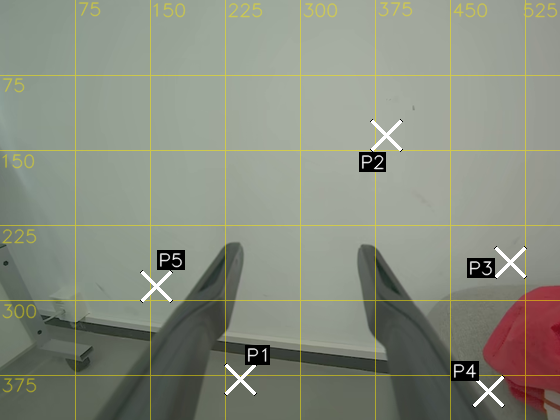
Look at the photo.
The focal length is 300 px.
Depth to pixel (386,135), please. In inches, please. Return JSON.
{"result_in": 20.4}
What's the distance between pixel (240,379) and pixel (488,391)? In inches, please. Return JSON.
{"result_in": 22.2}
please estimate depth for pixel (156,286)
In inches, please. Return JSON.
{"result_in": 31.1}
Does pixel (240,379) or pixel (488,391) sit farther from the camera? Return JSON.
{"result": "pixel (240,379)"}
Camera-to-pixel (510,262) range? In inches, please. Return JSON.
{"result_in": 20.5}
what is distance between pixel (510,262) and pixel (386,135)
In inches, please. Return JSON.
{"result_in": 13.5}
